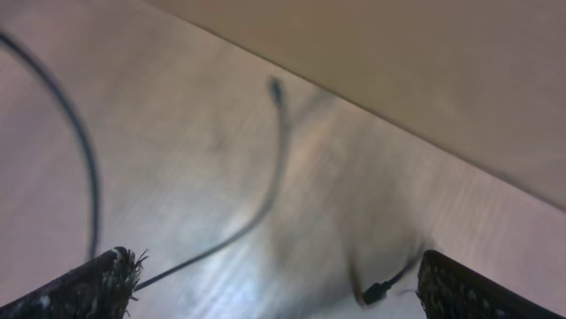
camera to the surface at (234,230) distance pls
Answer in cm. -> 28.7 cm
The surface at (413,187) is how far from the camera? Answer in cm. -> 29.9 cm
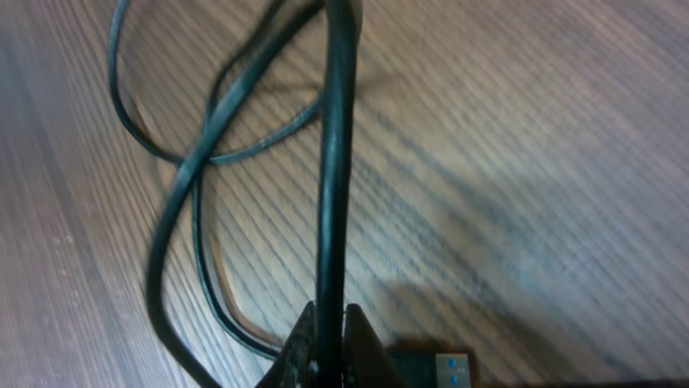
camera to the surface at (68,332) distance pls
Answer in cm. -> 19.9 cm
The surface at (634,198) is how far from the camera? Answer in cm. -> 12.8 cm
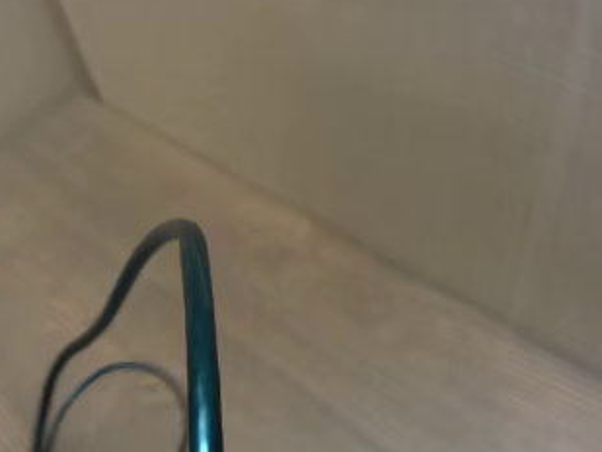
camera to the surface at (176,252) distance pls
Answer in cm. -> 72.0 cm
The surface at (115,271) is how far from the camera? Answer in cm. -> 71.2 cm
